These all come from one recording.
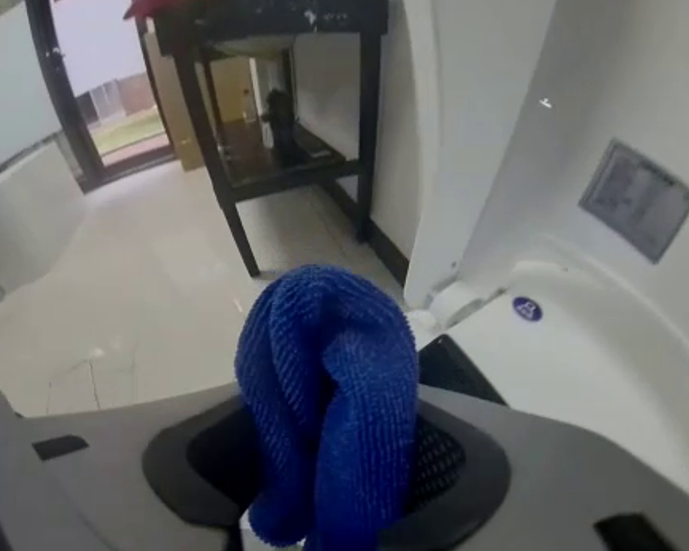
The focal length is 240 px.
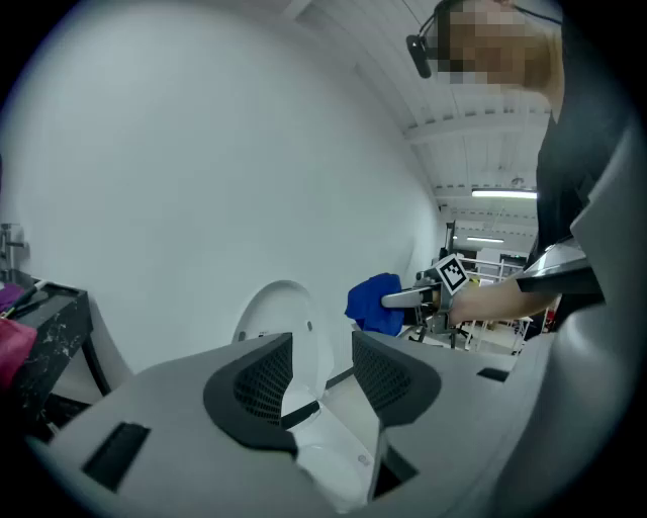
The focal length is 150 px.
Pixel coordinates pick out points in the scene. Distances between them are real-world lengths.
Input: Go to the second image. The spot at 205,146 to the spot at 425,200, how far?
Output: 85.1 inches
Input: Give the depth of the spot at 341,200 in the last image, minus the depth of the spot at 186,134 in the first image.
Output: -27.5 inches
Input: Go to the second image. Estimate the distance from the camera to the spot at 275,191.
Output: 20.0 inches
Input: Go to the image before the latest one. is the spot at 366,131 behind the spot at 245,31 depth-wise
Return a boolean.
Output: True
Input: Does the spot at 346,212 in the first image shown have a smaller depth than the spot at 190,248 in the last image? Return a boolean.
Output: False
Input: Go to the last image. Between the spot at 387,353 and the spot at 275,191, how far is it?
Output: 22.2 inches
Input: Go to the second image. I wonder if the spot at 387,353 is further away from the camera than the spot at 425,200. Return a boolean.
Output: False
